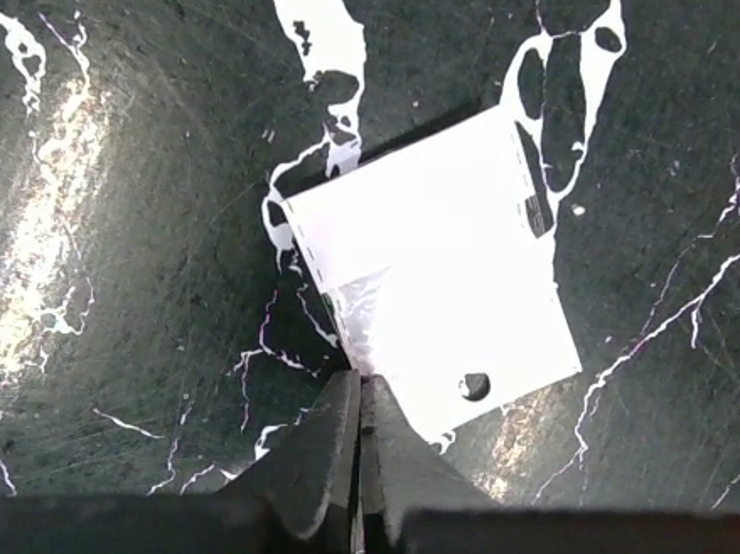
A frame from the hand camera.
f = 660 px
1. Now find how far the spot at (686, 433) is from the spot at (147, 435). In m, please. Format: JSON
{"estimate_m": 0.137}
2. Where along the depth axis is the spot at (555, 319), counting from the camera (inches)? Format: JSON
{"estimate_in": 6.2}
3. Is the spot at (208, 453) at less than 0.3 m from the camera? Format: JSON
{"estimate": true}
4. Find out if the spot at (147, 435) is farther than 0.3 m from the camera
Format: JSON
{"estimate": false}
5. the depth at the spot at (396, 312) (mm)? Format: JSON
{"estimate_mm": 149}
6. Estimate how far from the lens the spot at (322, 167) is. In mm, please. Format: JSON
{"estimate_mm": 140}
